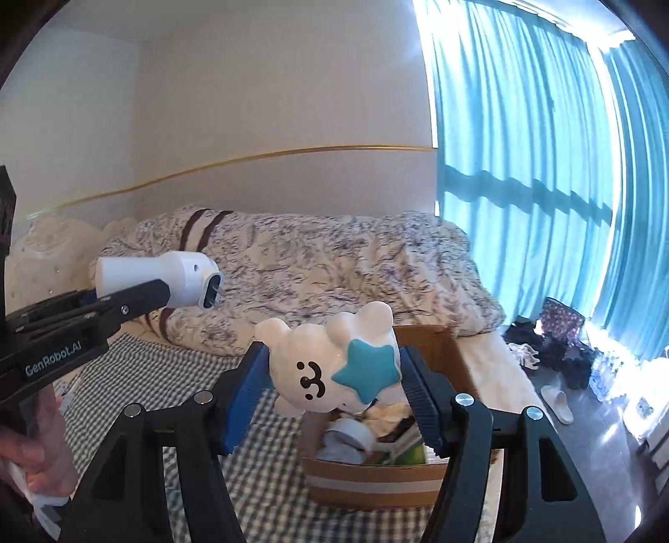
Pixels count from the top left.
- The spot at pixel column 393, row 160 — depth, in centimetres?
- That's 116.4 centimetres.
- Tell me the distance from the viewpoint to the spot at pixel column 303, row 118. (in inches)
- The camera is 45.2 inches from the spot at pixel column 303, row 118.
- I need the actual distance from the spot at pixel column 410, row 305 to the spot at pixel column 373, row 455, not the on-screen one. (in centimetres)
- roughly 35.9 centimetres
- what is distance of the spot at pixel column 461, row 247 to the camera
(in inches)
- Approximately 32.6 inches.
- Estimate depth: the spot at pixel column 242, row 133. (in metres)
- I'd say 1.216 metres.
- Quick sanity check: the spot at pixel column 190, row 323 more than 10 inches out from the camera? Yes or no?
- Yes
